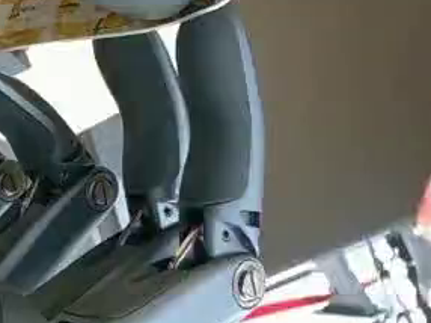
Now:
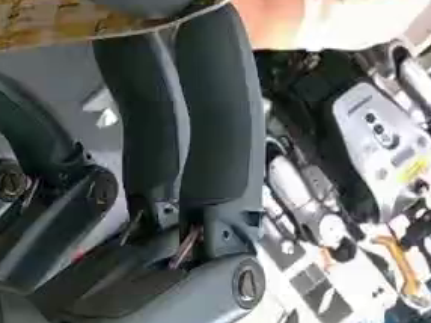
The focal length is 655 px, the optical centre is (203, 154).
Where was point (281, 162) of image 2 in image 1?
out of view
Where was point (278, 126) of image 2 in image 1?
out of view
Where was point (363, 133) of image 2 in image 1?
out of view
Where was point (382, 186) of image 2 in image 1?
out of view
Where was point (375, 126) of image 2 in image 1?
out of view
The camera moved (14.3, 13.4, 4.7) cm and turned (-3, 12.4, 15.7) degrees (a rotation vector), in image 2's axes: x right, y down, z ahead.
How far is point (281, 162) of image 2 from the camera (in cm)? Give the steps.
In image 1: out of view, so can't triangulate
Depth by eye ≈ 192.8 cm
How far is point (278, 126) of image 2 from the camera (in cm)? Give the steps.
In image 1: out of view, so can't triangulate
Depth by eye ≈ 202.1 cm
